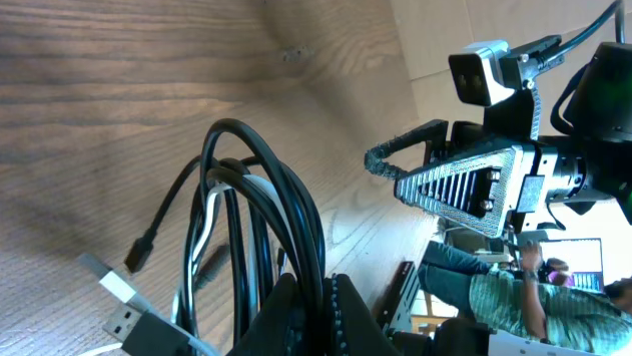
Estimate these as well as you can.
Input: What distance is the spot at pixel 51,335 from the camera at?
Output: 7.6 inches
Input: So how far is the spot at pixel 495,78 from the spot at pixel 394,301?
Output: 17.9 inches
Input: how far away is the spot at pixel 232,34 from the spot at pixel 51,335
Output: 12.0 inches
Input: how far apart the spot at pixel 54,140 and the spot at pixel 50,146
Output: 0.2 inches
Input: What's the distance to the spot at pixel 426,198 from the camera position?
Output: 8.5 inches
Input: I need to know which of the spot at pixel 495,78 and the spot at pixel 394,301 is farther from the camera.
Output: the spot at pixel 394,301
Input: How far away does the spot at pixel 50,146 sit from the point where this was shot?
Output: 8.1 inches
